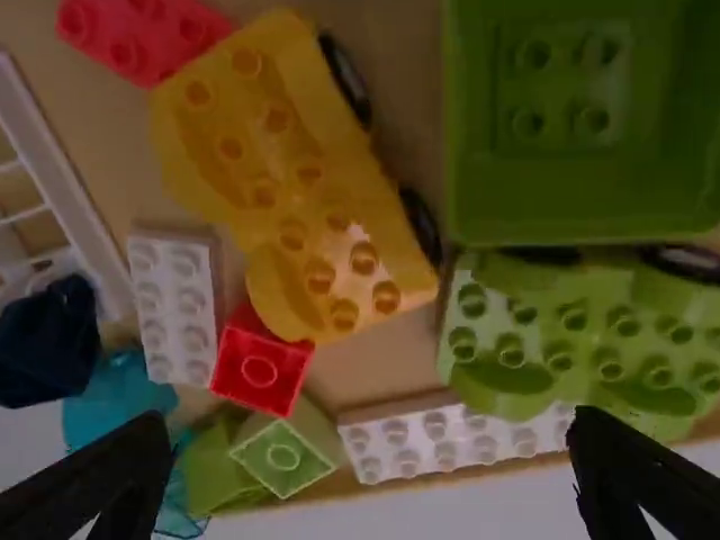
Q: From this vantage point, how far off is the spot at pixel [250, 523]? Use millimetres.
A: 229 mm
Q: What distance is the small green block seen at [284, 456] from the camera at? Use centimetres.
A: 17.6 cm
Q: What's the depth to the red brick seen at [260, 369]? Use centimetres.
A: 16.0 cm
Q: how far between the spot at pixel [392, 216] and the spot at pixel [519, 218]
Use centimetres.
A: 3.6 cm
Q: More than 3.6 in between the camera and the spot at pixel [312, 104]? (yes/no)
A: Yes
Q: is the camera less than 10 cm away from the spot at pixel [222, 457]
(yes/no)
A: No
